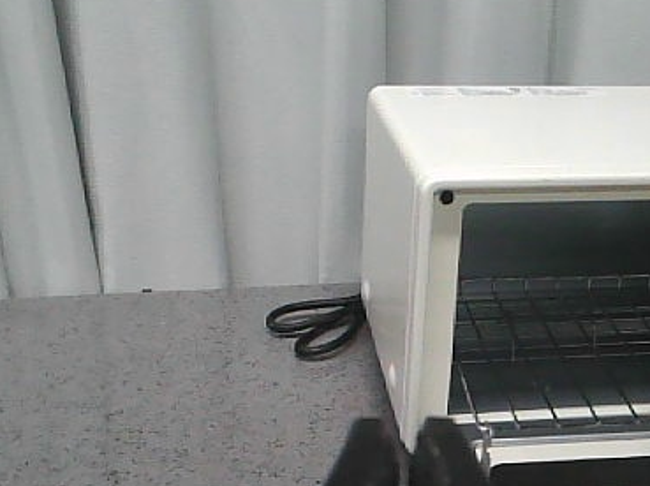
Measured point to point, the surface at <198, 296> and the surface at <288, 178> are 12.8 cm apart.
Comparing the surface at <198, 296> with the surface at <94, 384>, the object at greater depth is the surface at <198, 296>.
The distance from the surface at <580, 185> to the surface at <94, 384> is 37.7 cm.
Of the surface at <580, 185> and the surface at <258, 361>, the one with the larger depth is the surface at <258, 361>.
